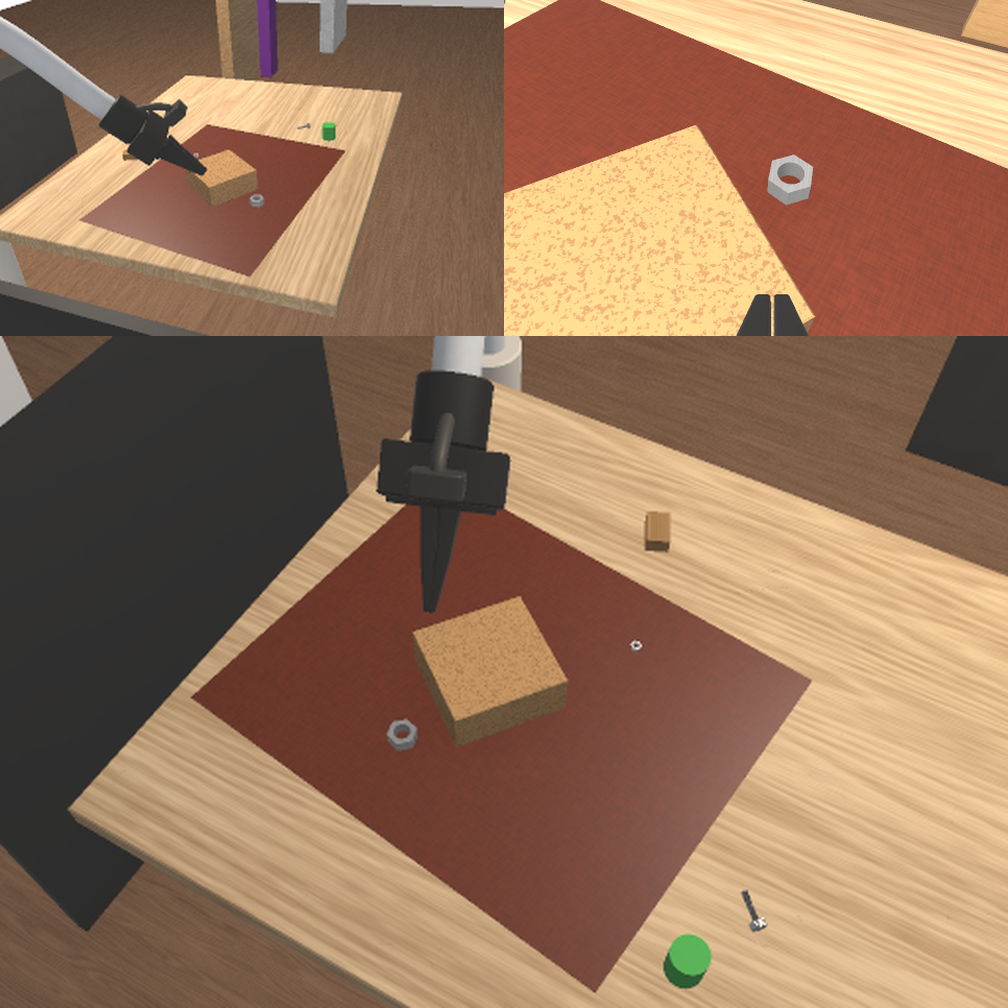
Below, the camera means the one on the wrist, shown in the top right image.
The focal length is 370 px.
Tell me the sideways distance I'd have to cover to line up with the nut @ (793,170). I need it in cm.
1.4 cm to the right
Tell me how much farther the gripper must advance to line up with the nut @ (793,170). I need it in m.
0.128 m
